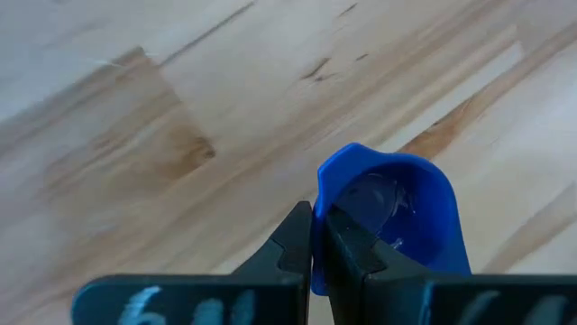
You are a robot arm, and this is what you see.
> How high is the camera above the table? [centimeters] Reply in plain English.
The lens's height over the table is 11.1 cm.
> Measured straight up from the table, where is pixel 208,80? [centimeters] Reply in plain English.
Measured up from the table, pixel 208,80 is at 0.0 cm.
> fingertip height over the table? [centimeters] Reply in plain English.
The tool tip's height over the table is 1.8 cm.
